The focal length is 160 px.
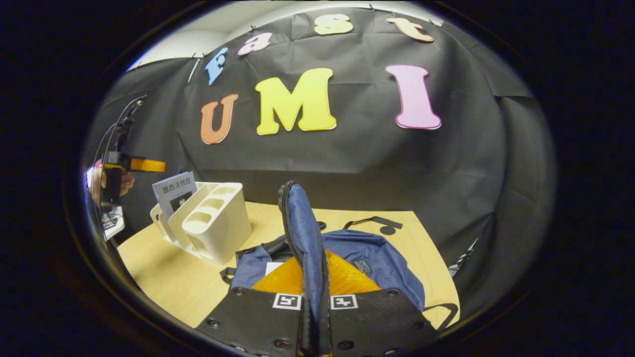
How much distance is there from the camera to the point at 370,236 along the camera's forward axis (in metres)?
0.360

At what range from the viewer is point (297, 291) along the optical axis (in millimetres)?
79

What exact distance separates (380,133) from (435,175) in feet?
0.845

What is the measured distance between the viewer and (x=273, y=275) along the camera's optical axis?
96mm

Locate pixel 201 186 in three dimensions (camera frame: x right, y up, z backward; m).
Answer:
(-0.432, 0.031, -0.511)

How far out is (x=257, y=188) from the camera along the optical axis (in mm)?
723

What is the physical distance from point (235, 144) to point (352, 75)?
24.15 inches

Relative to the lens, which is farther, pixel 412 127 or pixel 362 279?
pixel 412 127

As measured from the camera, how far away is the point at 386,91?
40.4cm

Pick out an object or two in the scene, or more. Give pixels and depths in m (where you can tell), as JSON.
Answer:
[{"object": "black cloth wall", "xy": [347, 158], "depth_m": 0.545}, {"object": "wooden table", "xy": [163, 277]}]

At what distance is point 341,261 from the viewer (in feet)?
0.403

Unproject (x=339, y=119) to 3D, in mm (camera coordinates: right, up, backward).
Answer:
(84, 288, -508)

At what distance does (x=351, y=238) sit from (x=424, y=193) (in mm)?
356

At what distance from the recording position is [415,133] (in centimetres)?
42.4

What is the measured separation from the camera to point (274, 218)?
60.5 centimetres

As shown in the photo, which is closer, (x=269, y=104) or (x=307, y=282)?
(x=307, y=282)

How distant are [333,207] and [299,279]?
21.91 inches

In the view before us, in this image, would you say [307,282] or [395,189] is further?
[395,189]
